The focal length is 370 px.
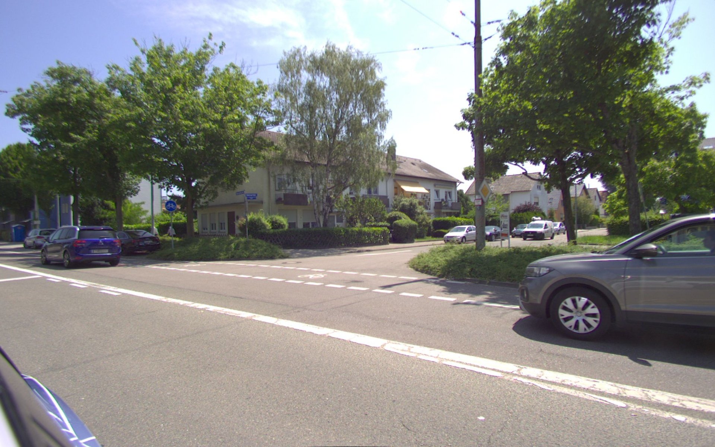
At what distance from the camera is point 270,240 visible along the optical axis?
23785mm

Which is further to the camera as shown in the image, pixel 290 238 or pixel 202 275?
pixel 290 238

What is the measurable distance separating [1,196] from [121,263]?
52.7 m

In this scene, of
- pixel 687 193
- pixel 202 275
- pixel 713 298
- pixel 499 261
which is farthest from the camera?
pixel 687 193

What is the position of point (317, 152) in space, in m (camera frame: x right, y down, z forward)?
(-2.25, -4.40, 24.29)

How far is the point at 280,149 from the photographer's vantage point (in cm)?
2267

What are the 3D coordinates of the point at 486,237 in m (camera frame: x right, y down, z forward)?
(11.66, 1.30, 32.28)

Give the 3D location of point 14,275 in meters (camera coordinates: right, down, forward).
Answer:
(-11.51, 1.78, 12.68)

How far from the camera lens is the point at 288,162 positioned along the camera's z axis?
2478 cm

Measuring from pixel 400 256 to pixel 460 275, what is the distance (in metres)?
8.95

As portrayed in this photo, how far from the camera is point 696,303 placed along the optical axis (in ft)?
13.1

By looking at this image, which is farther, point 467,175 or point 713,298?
point 467,175

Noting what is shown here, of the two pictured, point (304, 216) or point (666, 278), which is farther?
point (304, 216)

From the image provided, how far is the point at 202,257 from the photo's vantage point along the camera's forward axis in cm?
1836

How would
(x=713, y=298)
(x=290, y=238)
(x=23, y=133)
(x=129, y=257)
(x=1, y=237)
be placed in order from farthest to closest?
(x=1, y=237)
(x=23, y=133)
(x=290, y=238)
(x=129, y=257)
(x=713, y=298)

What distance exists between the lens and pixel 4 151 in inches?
2077

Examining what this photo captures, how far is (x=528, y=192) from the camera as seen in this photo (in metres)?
64.2

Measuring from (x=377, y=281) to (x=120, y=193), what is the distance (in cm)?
2526

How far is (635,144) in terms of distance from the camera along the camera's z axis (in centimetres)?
1004

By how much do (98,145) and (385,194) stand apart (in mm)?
25072

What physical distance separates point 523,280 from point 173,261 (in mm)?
16128

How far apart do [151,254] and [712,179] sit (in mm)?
38607

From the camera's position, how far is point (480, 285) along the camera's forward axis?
30.7 ft
